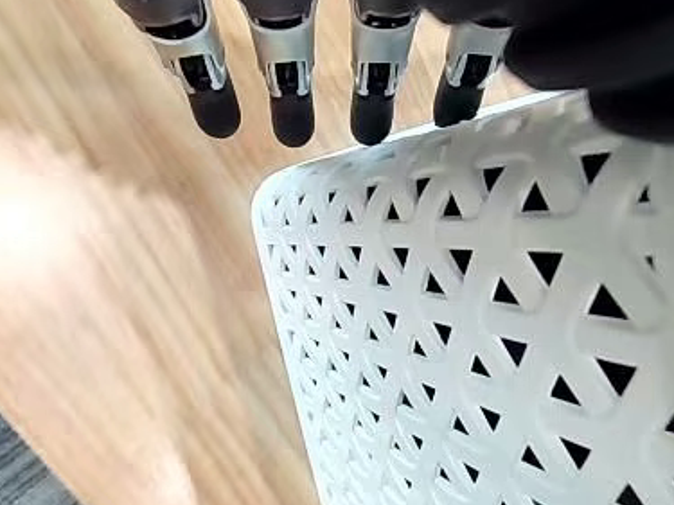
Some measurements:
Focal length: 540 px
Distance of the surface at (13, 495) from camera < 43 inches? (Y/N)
Y
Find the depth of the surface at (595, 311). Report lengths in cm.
8.7 centimeters
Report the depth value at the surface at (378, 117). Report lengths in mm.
143 millimeters
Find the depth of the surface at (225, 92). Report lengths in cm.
13.0 centimeters
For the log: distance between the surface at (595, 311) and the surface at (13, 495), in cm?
63.0 centimeters
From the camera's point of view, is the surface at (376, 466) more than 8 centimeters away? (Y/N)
Y
